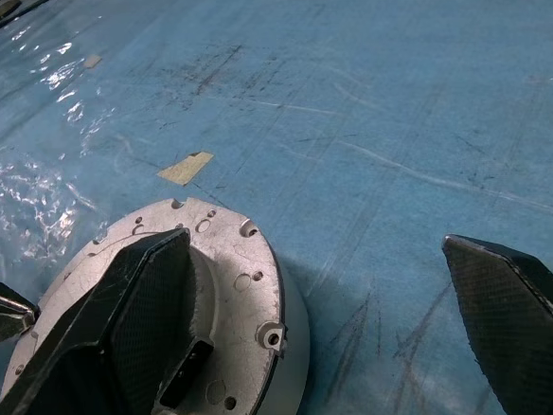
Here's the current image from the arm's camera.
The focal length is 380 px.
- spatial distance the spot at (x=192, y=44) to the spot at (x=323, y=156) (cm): 20.8
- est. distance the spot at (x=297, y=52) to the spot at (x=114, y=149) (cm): 14.1
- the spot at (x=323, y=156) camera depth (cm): 17.9
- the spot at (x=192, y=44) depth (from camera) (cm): 32.1
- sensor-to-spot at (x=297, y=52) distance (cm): 24.7
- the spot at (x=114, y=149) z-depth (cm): 25.5
